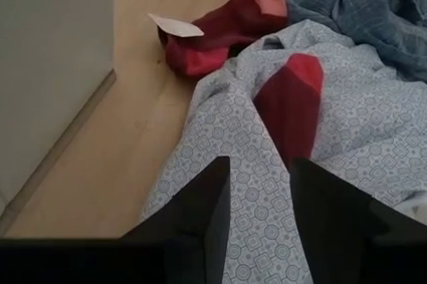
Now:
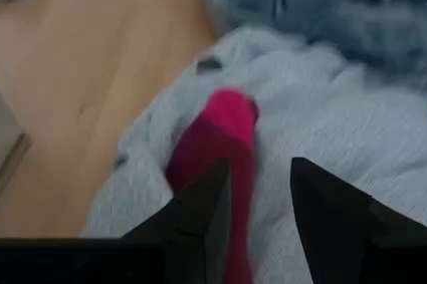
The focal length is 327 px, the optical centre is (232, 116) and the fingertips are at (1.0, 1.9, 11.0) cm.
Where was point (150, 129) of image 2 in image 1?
[238, 72]
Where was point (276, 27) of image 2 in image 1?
[330, 27]
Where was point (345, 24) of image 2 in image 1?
[391, 30]
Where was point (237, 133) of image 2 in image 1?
[312, 84]
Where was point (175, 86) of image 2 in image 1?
[249, 51]
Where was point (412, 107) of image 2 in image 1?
out of view
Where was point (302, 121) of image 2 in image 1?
[355, 91]
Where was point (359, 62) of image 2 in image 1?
[391, 67]
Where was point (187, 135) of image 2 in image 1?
[272, 79]
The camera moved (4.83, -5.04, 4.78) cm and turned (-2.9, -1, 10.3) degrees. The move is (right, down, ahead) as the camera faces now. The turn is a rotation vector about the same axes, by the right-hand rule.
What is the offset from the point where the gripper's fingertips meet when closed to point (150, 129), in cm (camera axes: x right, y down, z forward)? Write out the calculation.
In image 1: (238, 72)
Lens distortion: small
Corrected for the turn = (238, 72) rotated by (2.9, 1, -10.3) degrees = (234, 54)
Shift in x = 234 - 150 = 84 px
Pixels from centre = 234 - 232 = 2 px
Depth = (focal length * move right - pixels from centre * move ahead) / shift = (327 * 4.83 - 2 * 4.78) / 84 = (1579.41 - 9.56) / 84 = 1569.85 / 84 = 18.7 cm
Right of the camera = (x - centre x) * depth / focal length = (150 - 232) * 18.7 / 327 = -4.7 cm
Down from the camera = (y - centre y) * depth / focal length = (129 - 116) * 18.7 / 327 = 0.7 cm
Offset = (right, down, depth) - fingertips = (-4.7, 0.7, 18.7) - (1.0, 1.9, 11.0) = (-5.7, -1.2, 7.7) cm
Between the fingers? no
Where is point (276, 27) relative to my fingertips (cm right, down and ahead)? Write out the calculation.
In image 1: (330, 27)
Lens distortion: small
Corrected for the turn = (330, 27) rotated by (2.9, 1, -10.3) degrees = (318, -9)
Shift in x = 318 - 276 = 42 px
Pixels from centre = 318 - 232 = 86 px
Depth = (focal length * move right - pixels from centre * move ahead) / shift = (327 * 4.83 - 86 * 4.78) / 42 = (1579.41 - 411.08) / 42 = 1168.33 / 42 = 27.8 cm
Right of the camera = (x - centre x) * depth / focal length = (276 - 232) * 27.8 / 327 = 3.7 cm
Down from the camera = (y - centre y) * depth / focal length = (27 - 116) * 27.8 / 327 = -7.6 cm
Offset = (right, down, depth) - fingertips = (3.7, -7.6, 27.8) - (1.0, 1.9, 11.0) = (2.7, -9.5, 16.8) cm
Between the fingers? no
